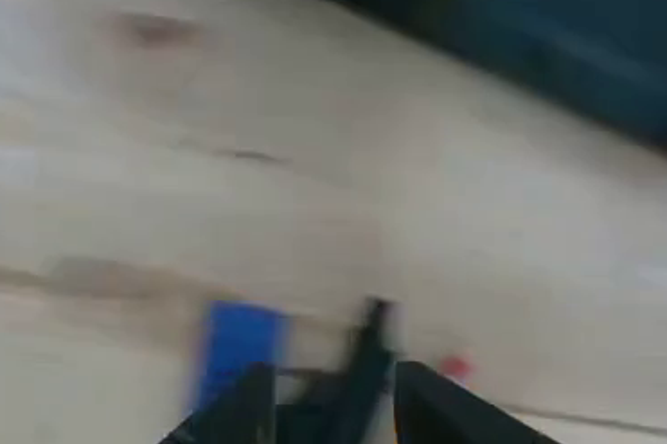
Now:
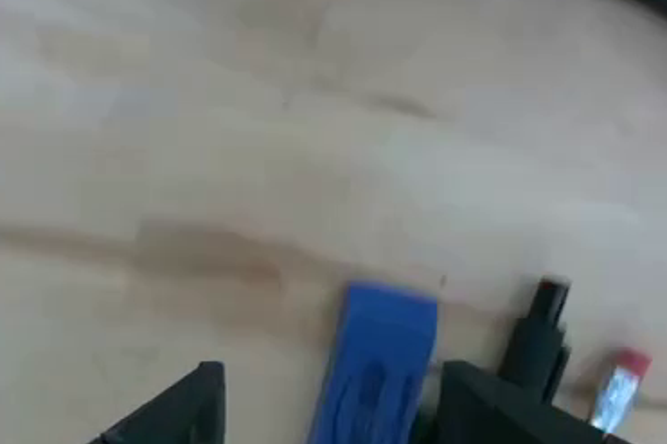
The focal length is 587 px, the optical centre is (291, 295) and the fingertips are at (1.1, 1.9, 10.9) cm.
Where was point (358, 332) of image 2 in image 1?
[225, 341]
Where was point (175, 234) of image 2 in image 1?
[84, 267]
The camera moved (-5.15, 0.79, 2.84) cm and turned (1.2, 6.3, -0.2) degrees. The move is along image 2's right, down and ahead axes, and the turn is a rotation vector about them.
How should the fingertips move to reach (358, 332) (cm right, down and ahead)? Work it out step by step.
In image 1: (225, 341)
Lens distortion: small
Corrected for the turn = (225, 341) rotated by (-1.2, -6.3, 0.2) degrees = (158, 354)
Parallax in x = 158 - 358 = -200 px
Pixels from centre = 158 - 291 = -133 px
Depth = (focal length * move right - pixels from centre * move ahead) / parallax = (587 * (-5.15) - (-133) * 2.84) / (-200) = (-3023.05 - (-377.72)) / (-200) = -2645.33 / (-200) = 13.2 cm
Right of the camera = (x - centre x) * depth / focal length = (358 - 291) * 13.2 / 587 = 1.5 cm
Down from the camera = (y - centre y) * depth / focal length = (332 - 295) * 13.2 / 587 = 0.8 cm
Offset = (right, down, depth) - fingertips = (1.5, 0.8, 13.2) - (1.1, 1.9, 10.9) = (0.4, -1.1, 2.3) cm
Between the fingers? no
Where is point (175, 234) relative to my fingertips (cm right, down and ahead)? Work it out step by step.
In image 1: (84, 267)
Lens distortion: small
Corrected for the turn = (84, 267) rotated by (-1.2, -6.3, 0.2) degrees = (8, 277)
Parallax in x = 8 - 175 = -167 px
Pixels from centre = 8 - 291 = -283 px
Depth = (focal length * move right - pixels from centre * move ahead) / parallax = (587 * (-5.15) - (-283) * 2.84) / (-167) = (-3023.05 - (-803.72)) / (-167) = -2219.33 / (-167) = 13.3 cm
Right of the camera = (x - centre x) * depth / focal length = (175 - 291) * 13.3 / 587 = -2.6 cm
Down from the camera = (y - centre y) * depth / focal length = (234 - 295) * 13.3 / 587 = -1.4 cm
Offset = (right, down, depth) - fingertips = (-2.6, -1.4, 13.3) - (1.1, 1.9, 10.9) = (-3.7, -3.3, 2.4) cm
Between the fingers? no
